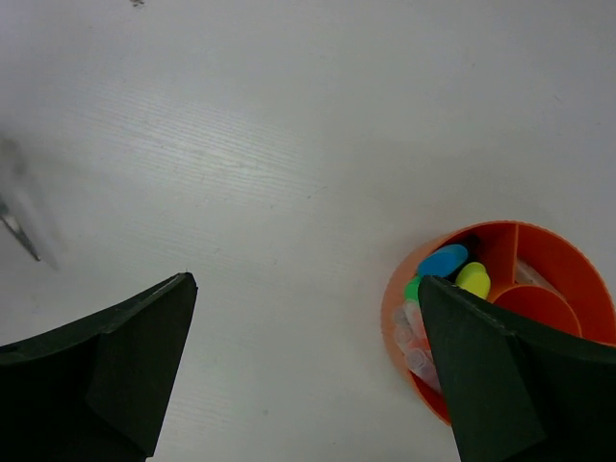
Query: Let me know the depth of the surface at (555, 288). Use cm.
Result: Close to 29.8 cm.
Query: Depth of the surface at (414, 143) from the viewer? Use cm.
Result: The camera is 36.3 cm from the surface at (414, 143).
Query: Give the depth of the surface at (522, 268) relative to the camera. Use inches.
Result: The camera is 11.9 in from the surface at (522, 268).
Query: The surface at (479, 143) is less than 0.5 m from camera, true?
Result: yes
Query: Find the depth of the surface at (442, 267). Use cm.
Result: Roughly 23.3 cm.
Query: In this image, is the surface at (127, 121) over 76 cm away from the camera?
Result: no
